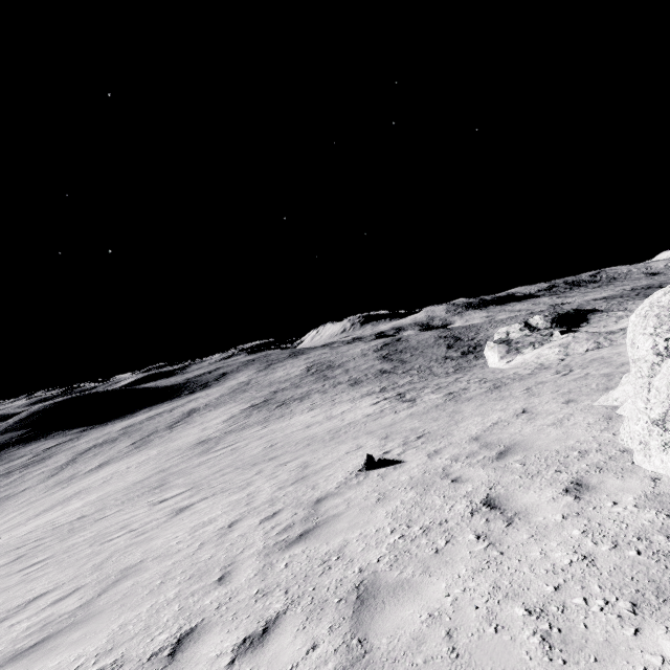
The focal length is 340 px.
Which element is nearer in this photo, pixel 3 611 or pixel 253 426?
pixel 3 611

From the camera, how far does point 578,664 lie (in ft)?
6.81

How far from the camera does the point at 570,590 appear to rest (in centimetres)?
266

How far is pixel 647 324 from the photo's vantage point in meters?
4.36

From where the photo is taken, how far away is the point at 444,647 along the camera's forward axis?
2.54 m

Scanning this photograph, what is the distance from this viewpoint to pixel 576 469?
15.7 ft

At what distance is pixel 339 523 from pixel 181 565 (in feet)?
10.4

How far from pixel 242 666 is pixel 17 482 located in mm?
78243

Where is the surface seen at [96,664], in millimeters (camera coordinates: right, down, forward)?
(-2781, 3845, 3912)

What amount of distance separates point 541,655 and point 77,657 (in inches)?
211

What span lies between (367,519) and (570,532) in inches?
118

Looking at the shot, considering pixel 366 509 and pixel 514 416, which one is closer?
pixel 366 509

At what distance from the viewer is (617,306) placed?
67188 mm

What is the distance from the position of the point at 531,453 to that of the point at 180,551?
287 inches

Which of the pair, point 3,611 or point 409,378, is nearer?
point 3,611

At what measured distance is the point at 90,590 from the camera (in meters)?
6.46

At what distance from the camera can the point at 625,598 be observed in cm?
243

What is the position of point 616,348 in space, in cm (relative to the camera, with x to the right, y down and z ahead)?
(1742, 81, 2077)

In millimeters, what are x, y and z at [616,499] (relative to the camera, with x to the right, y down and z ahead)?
(3102, 1820, 3697)

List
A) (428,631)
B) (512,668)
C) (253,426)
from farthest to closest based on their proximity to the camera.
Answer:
(253,426)
(428,631)
(512,668)

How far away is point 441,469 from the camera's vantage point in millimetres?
6895

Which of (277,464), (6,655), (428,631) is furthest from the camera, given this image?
(277,464)

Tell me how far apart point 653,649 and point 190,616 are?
4752 mm
